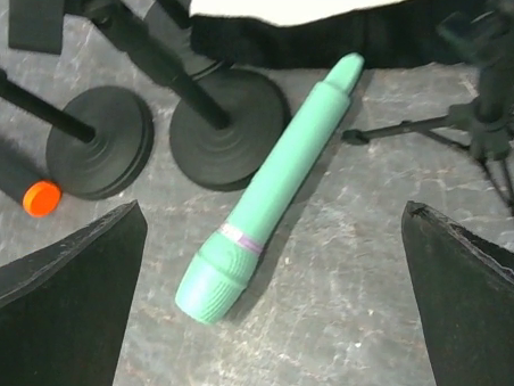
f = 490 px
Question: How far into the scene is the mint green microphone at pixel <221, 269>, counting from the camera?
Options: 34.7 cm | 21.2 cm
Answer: 34.7 cm

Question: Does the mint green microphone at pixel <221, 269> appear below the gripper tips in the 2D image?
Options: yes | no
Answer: yes

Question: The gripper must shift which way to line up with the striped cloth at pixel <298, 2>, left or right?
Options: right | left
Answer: right

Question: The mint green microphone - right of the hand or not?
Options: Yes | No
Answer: No

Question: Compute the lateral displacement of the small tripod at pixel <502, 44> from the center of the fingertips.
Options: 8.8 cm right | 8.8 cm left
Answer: 8.8 cm right

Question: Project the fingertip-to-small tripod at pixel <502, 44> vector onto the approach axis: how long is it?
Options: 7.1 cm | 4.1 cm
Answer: 7.1 cm

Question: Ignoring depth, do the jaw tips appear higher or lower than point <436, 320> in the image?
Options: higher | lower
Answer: higher

